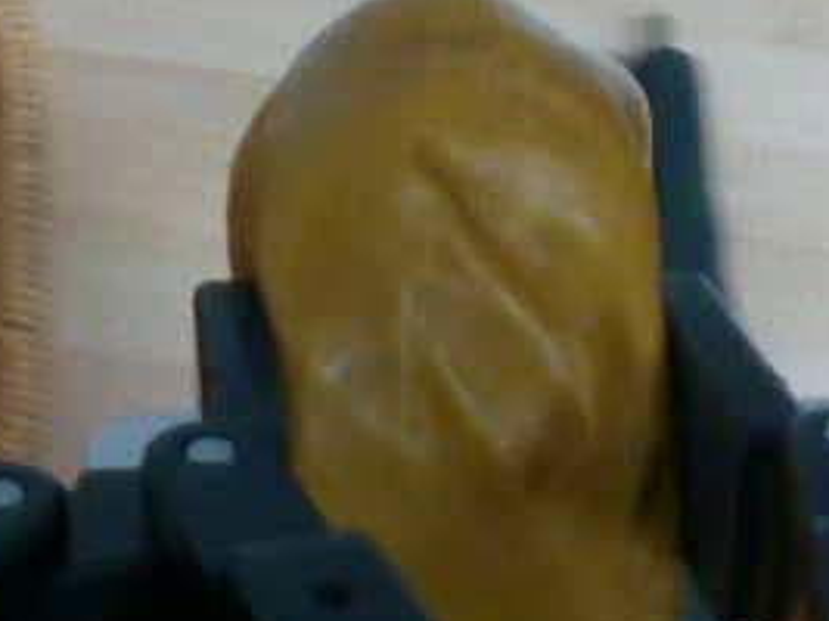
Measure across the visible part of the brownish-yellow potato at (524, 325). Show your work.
Physical size ≈ 3.7 cm
Edge pixels: (277, 343), (661, 316)
Size in the image = √((661 − 277)² + (343 − 316)²) = 385 px
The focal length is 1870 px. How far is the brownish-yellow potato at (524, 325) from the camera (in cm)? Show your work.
Depth = focal length × physical size / size in the image = 1870 × 3.7 / 385 = 18.0 cm
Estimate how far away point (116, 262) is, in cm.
44.1
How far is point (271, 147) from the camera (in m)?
0.198
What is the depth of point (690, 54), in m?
0.451
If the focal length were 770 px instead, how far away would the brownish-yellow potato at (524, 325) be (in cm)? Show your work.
Depth = focal length × physical size / size in the image = 770 × 3.7 / 385 = 7.4 cm
